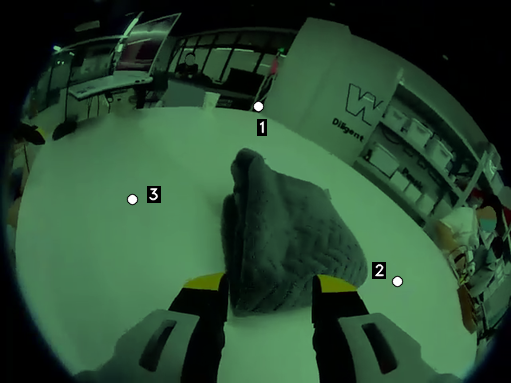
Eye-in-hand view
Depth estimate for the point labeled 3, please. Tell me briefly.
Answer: 0.18 m, roughly.
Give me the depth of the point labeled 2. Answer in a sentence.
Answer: The camera is 0.25 m from the point labeled 2.
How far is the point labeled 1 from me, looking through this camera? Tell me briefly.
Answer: Depth: 2.47 m.
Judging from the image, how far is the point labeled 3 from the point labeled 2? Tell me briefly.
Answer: approx 0.51 m
